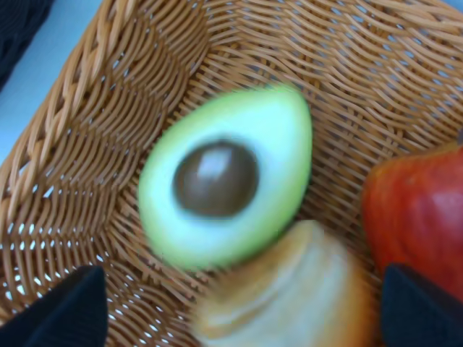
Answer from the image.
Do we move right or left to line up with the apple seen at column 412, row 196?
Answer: right
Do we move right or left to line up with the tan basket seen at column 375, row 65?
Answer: right
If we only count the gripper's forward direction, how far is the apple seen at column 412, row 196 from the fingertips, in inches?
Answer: roughly 1.5 in
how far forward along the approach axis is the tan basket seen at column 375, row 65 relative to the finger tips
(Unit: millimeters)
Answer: roughly 103 mm
